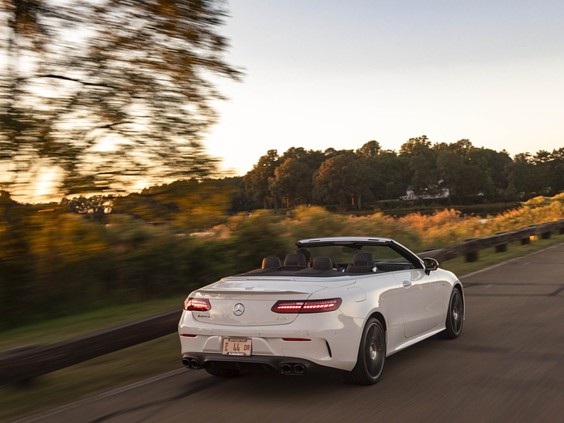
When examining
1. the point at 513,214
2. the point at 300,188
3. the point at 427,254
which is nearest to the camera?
the point at 427,254

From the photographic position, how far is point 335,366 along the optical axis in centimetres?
564

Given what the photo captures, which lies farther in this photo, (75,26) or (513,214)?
(513,214)

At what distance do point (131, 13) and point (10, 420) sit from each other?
25.7 ft

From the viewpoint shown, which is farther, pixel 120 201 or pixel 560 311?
pixel 120 201

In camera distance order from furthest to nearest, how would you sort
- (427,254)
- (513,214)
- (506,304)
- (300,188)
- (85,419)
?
(300,188) → (513,214) → (427,254) → (506,304) → (85,419)

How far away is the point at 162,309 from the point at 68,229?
207 centimetres

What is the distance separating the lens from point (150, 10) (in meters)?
11.5

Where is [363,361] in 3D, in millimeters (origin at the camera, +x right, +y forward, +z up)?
(721, 5829, -1329)

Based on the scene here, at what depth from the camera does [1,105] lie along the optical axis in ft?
33.2

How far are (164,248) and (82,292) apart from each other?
1.85 metres

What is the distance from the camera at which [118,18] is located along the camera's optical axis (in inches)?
445

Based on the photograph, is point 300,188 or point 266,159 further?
point 300,188

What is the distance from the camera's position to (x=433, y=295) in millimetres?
7501

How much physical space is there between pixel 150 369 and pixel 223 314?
5.99ft

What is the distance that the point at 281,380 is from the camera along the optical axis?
6.37 metres

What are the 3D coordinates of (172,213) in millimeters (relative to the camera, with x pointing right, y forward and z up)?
(-2046, 12396, -42)

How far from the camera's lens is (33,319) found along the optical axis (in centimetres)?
1085

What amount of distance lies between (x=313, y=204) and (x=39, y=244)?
10426 millimetres

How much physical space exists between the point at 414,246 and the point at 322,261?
48.6 feet

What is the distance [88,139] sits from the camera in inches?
434

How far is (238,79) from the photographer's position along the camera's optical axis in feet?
40.6

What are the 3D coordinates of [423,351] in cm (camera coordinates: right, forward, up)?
(160, 745, -158)
